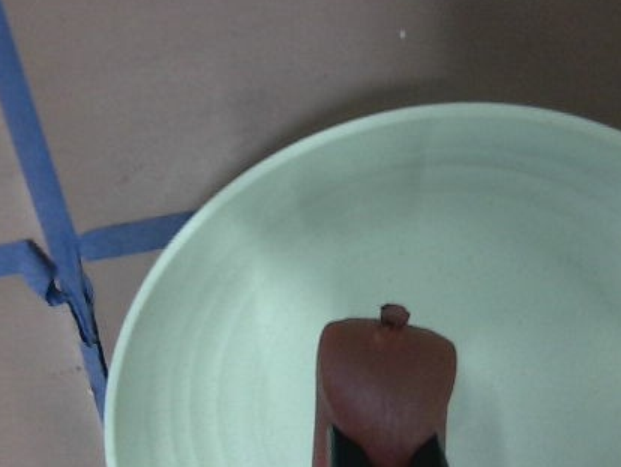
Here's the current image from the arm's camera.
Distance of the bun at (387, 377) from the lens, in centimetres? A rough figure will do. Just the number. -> 15
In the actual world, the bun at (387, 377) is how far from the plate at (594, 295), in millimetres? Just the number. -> 86
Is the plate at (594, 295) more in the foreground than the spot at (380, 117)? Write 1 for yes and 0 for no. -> 0
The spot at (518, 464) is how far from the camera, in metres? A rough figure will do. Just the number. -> 0.22
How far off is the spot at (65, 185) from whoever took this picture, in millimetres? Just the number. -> 209
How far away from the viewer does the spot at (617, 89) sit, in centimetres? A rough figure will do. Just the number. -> 19
